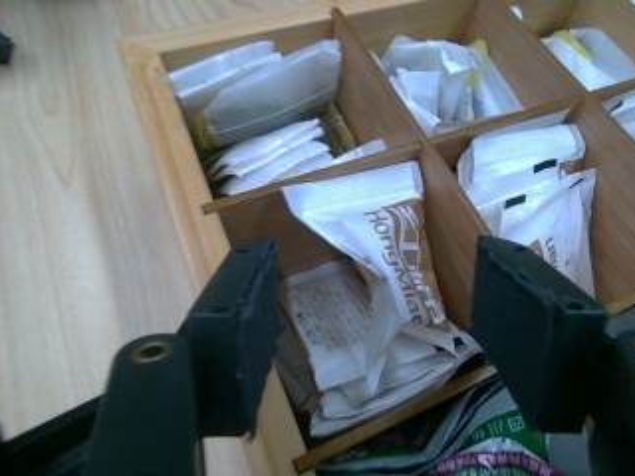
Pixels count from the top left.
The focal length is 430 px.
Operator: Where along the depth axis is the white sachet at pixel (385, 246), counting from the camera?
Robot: Estimated at 120 mm.
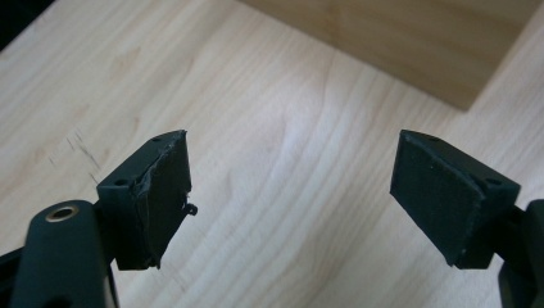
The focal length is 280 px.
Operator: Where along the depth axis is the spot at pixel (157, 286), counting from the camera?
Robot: Estimated at 159 mm.
